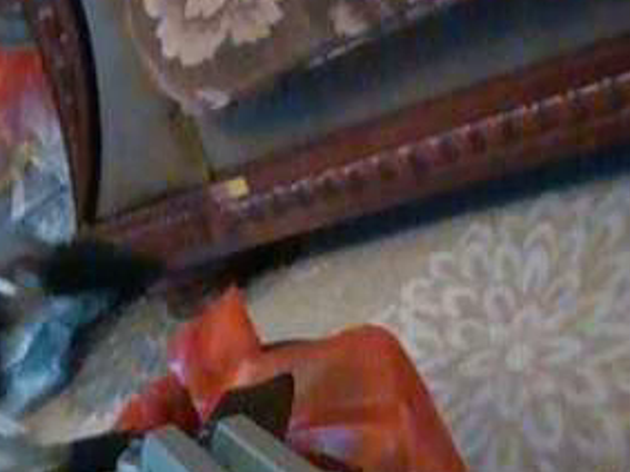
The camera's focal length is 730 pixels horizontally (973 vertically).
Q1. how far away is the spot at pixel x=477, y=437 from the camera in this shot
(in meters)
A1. 0.693 m.

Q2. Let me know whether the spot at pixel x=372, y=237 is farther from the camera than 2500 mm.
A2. No.

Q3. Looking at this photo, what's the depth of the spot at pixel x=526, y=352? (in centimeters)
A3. 73.5 cm.

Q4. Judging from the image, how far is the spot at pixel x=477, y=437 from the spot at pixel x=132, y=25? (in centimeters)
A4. 51.0 cm.

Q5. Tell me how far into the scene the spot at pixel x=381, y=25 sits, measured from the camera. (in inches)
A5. 28.1 in.

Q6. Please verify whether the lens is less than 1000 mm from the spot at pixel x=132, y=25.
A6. Yes.

